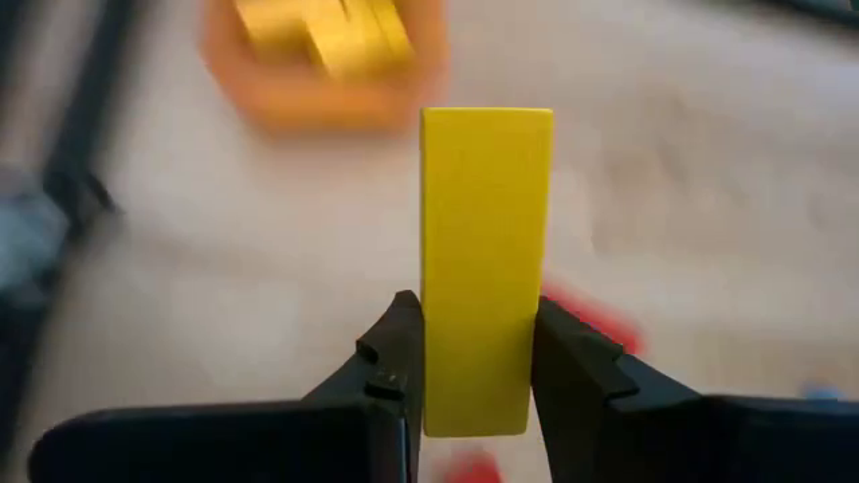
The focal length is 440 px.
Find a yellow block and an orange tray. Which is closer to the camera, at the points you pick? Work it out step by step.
Yellow block: pixel (485, 145), depth ≈ 8.5 cm
Orange tray: pixel (285, 94), depth ≈ 26.2 cm
Compare the depths: 8.5 < 26.2
Closer to the camera: yellow block
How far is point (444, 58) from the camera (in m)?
0.315
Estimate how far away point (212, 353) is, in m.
0.236
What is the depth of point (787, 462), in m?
0.037
